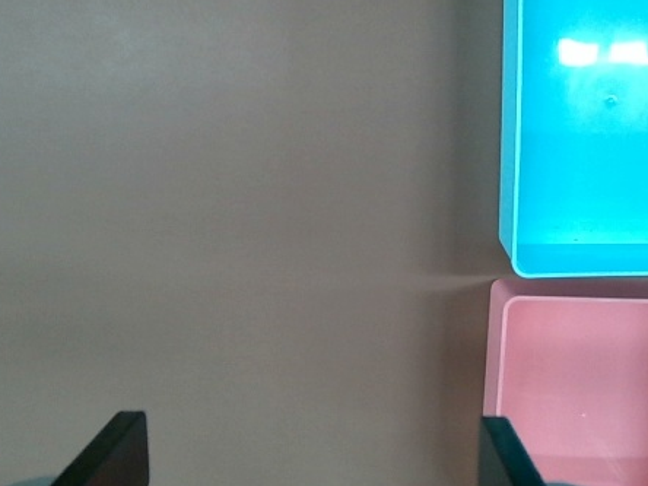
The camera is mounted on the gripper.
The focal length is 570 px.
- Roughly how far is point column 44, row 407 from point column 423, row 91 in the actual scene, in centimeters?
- about 56.5 centimeters
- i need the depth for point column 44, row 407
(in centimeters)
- about 68.2 centimeters
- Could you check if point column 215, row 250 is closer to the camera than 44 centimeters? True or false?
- false
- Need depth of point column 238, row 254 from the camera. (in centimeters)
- about 62.6 centimeters
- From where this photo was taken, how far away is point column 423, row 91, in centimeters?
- about 57.6 centimeters
